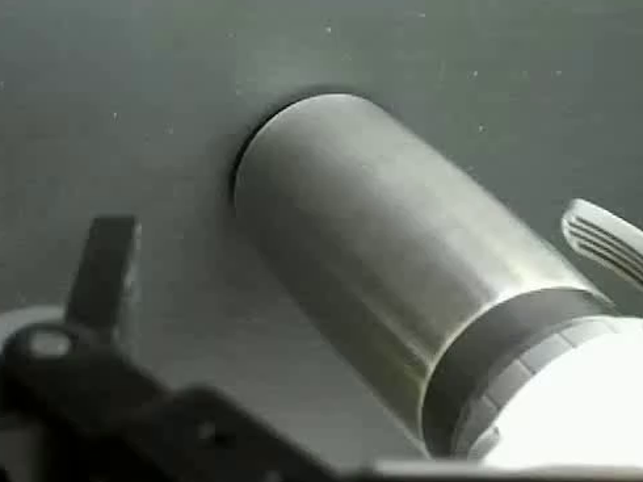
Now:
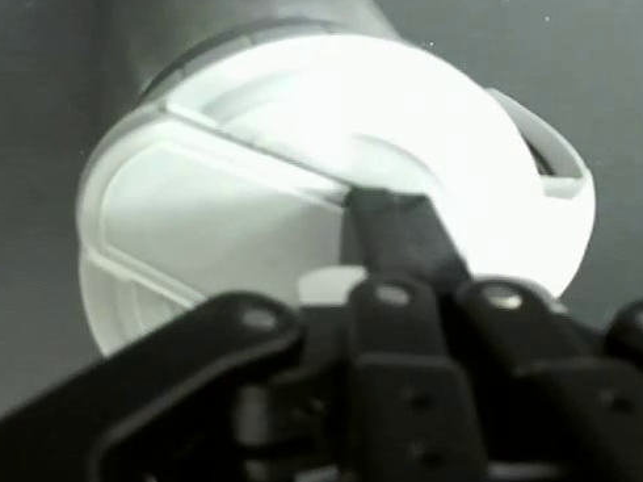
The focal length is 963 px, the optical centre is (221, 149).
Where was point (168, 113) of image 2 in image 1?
[497, 436]
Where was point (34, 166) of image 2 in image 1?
[223, 343]
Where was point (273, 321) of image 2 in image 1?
on the gripper
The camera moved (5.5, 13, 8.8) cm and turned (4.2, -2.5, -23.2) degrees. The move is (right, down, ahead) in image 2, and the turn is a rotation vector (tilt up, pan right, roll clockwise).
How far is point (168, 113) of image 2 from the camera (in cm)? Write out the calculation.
In image 1: (497, 436)
Lens distortion: small
Corrected for the turn = (497, 436) rotated by (-4.2, 2.5, 23.2) degrees = (394, 615)
Shift in y = 615 - 113 = 502 px
Pixels from centre = 615 - 149 = 466 px
Depth = (focal length * move down - pixels from centre * move ahead) / shift = (963 * 13 - 466 * 8.8) / 502 = (12519 - 4100.8) / 502 = 8418.2 / 502 = 16.8 cm
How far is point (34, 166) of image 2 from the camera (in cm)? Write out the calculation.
In image 1: (223, 343)
Lens distortion: small
Corrected for the turn = (223, 343) rotated by (-4.2, 2.5, 23.2) degrees = (172, 409)
Shift in y = 409 - 166 = 243 px
Pixels from centre = 409 - 149 = 260 px
Depth = (focal length * move down - pixels from centre * move ahead) / shift = (963 * 13 - 260 * 8.8) / 243 = (12519 - 2288) / 243 = 10231 / 243 = 42.1 cm
